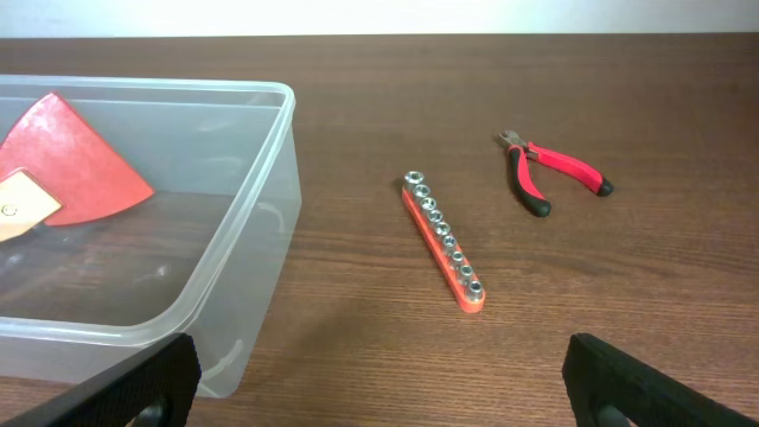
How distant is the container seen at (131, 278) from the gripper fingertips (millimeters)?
253mm
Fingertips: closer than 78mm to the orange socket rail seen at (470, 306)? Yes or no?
No
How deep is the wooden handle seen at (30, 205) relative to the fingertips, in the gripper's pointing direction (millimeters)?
176mm
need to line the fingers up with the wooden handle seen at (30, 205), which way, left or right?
Left
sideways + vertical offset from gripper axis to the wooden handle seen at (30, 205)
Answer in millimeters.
249mm left, 38mm down
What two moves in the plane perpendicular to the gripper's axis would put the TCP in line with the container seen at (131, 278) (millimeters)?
178mm left, 86mm down
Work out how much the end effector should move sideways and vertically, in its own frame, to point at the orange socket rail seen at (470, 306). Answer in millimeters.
59mm right, 84mm down
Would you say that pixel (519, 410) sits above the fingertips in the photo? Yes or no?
No
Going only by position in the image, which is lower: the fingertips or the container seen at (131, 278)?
The fingertips
